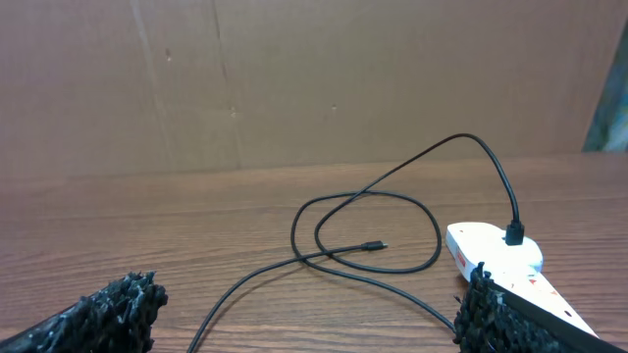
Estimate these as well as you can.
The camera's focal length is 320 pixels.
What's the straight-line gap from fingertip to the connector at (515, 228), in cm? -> 26.8
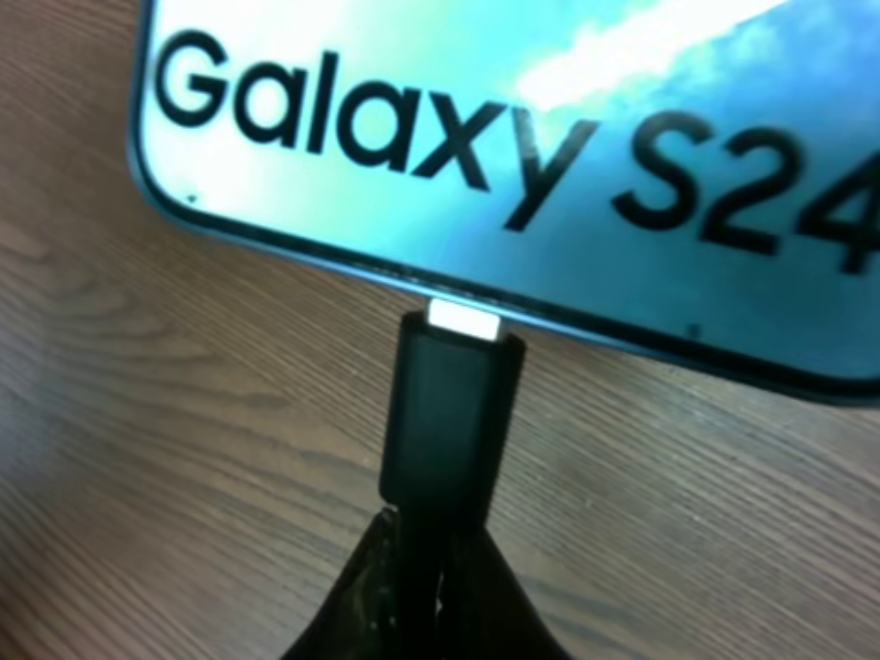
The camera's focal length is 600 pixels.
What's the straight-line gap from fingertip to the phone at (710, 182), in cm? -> 7.1
